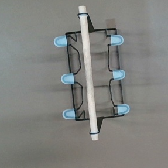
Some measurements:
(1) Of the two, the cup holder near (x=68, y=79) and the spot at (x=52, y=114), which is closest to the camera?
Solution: The cup holder near (x=68, y=79).
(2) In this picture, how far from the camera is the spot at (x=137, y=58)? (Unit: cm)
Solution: 58.4 centimetres.
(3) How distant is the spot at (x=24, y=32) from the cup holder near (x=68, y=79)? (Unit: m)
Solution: 0.227 metres.
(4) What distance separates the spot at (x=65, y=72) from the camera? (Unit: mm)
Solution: 609 millimetres.
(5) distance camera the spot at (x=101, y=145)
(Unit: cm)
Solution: 60.7 centimetres.
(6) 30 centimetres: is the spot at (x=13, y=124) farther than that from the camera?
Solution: Yes.
